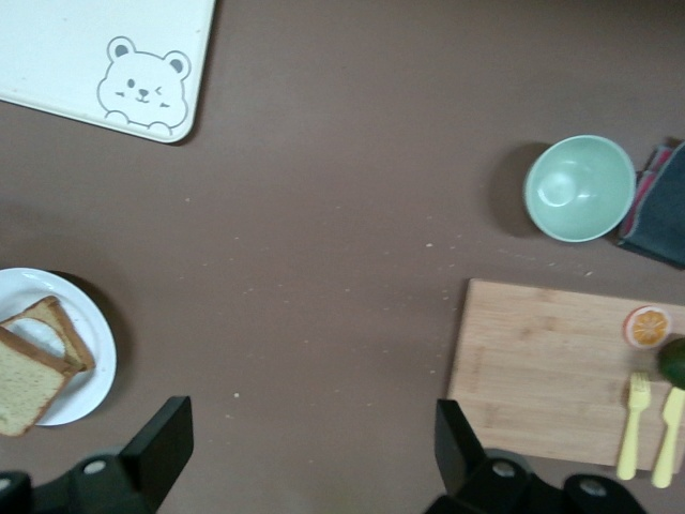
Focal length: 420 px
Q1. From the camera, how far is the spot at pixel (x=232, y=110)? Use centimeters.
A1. 52.0

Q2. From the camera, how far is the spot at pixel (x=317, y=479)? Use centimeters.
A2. 61.0

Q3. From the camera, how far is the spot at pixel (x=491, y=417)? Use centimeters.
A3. 56.3

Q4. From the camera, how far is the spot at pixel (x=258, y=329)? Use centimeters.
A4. 57.1

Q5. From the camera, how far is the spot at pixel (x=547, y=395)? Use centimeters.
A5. 55.3

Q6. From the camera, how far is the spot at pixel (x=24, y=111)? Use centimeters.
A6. 53.2

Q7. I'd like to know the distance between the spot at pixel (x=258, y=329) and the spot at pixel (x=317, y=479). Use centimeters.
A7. 24.5

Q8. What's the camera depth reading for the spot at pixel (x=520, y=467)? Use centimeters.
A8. 10.6

